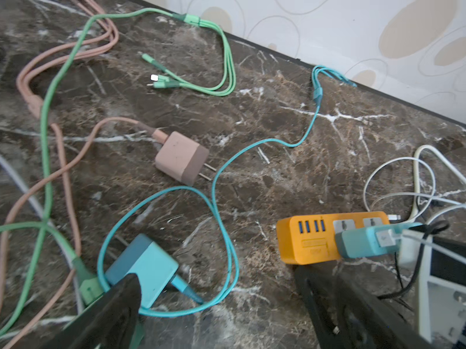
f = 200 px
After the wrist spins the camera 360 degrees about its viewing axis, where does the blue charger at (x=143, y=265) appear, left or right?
left
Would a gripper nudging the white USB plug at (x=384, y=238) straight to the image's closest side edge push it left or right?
right
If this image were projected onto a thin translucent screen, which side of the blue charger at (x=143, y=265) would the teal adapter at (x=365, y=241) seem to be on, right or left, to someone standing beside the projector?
right
